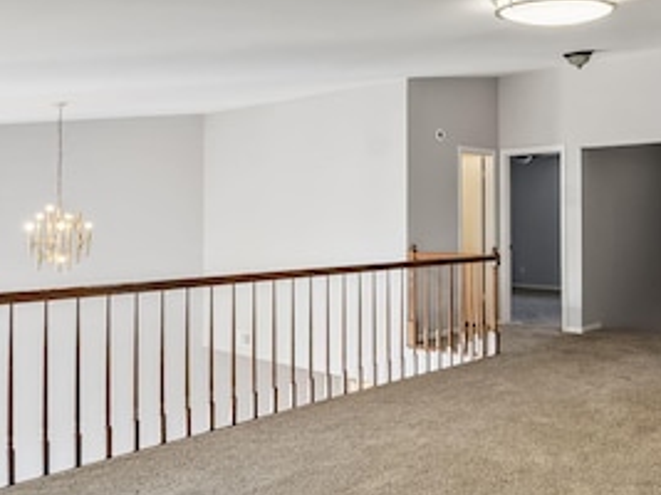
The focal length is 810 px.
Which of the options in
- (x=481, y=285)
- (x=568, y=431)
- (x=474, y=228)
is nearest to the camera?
(x=568, y=431)

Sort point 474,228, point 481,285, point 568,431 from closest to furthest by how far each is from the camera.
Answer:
point 568,431
point 481,285
point 474,228

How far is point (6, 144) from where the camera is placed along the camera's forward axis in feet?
30.0

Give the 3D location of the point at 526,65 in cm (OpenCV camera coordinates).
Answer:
(179, -165, 715)

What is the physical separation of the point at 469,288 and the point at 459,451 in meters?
3.39

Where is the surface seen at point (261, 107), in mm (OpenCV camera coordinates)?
(-744, -1589, 9286)

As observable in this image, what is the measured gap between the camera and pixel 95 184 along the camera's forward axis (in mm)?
9463

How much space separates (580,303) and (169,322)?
15.2 ft

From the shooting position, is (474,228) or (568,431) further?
(474,228)

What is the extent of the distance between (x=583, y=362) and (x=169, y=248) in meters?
5.40

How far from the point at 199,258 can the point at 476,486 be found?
22.6ft

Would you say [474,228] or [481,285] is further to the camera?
[474,228]

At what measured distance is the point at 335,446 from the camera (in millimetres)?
4386

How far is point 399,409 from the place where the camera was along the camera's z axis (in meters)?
5.09

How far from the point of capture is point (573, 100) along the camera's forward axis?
7.49 meters

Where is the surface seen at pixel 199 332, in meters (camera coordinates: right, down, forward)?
(-1.49, 0.99, 9.93)

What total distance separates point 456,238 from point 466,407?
3062mm

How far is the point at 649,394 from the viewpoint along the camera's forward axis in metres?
5.18

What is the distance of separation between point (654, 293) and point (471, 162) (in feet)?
7.90

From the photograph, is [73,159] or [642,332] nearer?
[642,332]

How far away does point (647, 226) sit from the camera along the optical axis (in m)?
8.33

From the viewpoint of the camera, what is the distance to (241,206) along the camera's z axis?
31.4ft

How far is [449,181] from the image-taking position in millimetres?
7831
